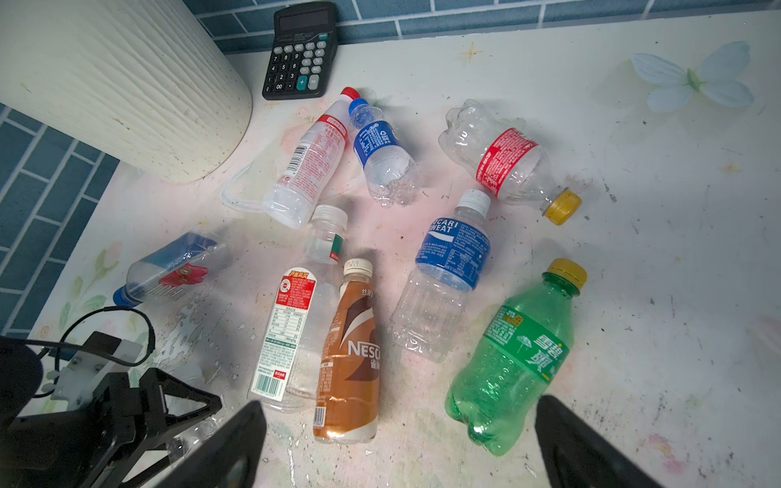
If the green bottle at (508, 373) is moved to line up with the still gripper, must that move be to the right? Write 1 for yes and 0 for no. 0
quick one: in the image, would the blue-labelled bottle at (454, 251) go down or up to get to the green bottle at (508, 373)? down
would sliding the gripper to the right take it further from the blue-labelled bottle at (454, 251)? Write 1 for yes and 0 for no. 0
